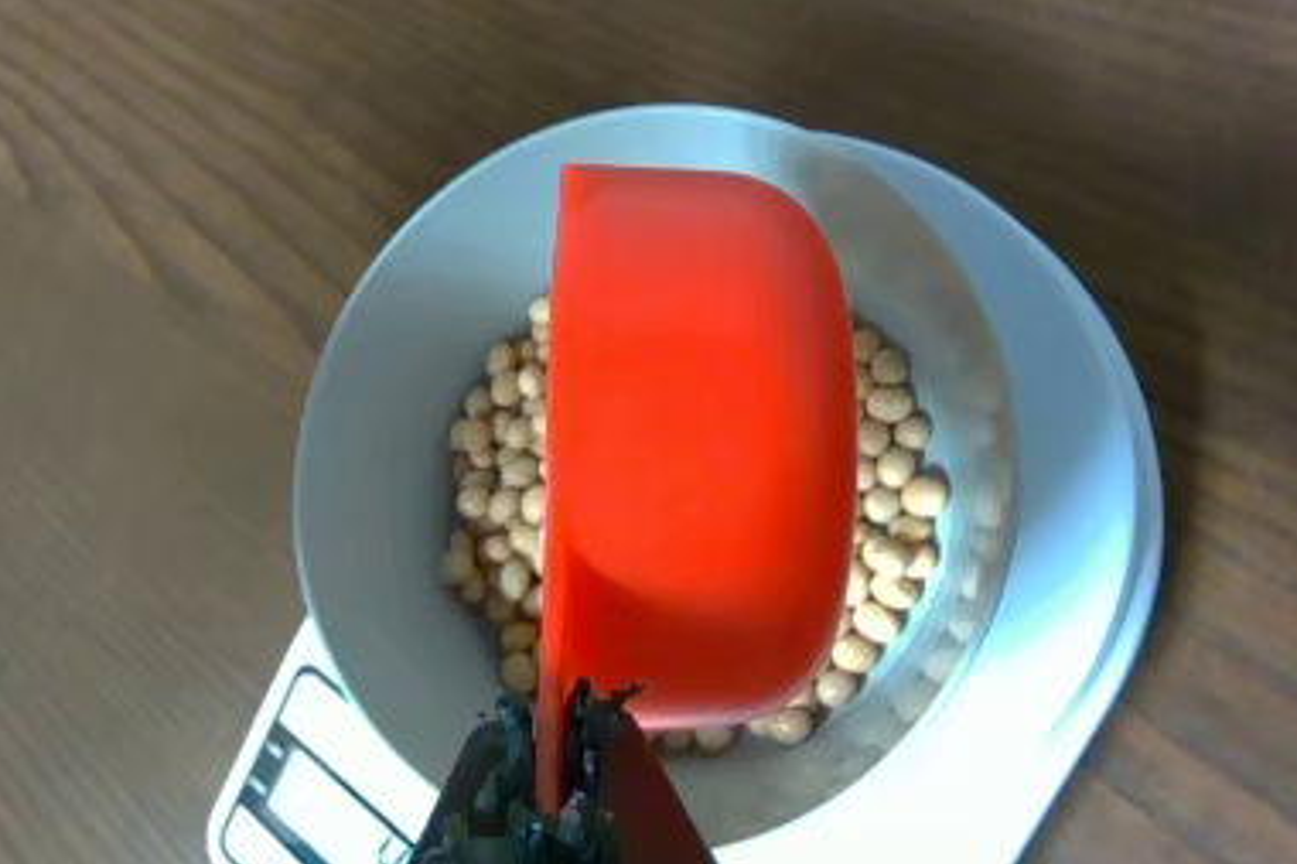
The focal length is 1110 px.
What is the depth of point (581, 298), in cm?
11.9
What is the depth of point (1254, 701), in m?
0.199
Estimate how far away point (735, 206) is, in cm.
12.9
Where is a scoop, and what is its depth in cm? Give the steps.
Location: (704, 404)
Opposite edges: (692, 726), (709, 173)
Apparent size = sqrt((709 - 692)^2 + (726 - 173)^2) = 553 px
Actual size: about 6.3 cm
Depth = focal length * actual size / apparent size = 1110 * 6.3 / 553 = 12.6 cm
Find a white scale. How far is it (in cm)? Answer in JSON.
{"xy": [322, 804], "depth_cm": 25.8}
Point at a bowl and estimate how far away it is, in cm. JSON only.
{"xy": [459, 274], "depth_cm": 21.0}
